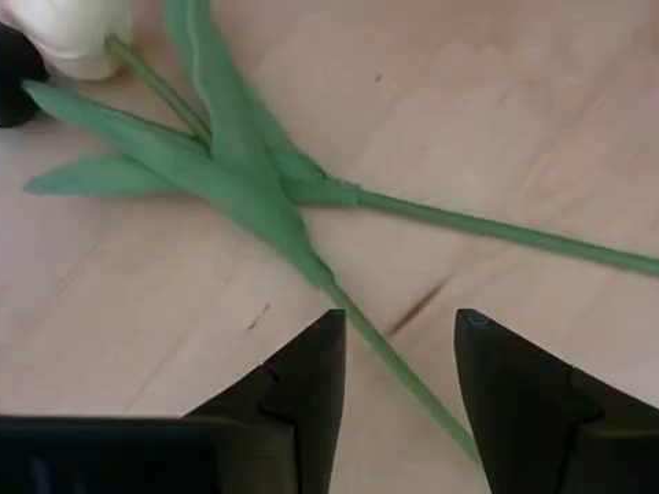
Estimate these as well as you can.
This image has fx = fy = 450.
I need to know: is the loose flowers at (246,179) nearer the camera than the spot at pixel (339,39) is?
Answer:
yep
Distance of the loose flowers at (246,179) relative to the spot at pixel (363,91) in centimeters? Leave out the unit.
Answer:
5.5
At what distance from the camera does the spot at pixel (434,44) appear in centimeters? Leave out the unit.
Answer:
15.9
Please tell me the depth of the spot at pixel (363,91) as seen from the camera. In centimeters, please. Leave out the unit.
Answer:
15.8
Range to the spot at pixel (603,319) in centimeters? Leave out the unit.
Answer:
14.3
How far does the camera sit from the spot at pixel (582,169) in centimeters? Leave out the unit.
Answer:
15.0
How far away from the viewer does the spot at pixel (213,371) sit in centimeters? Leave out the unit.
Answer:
14.7
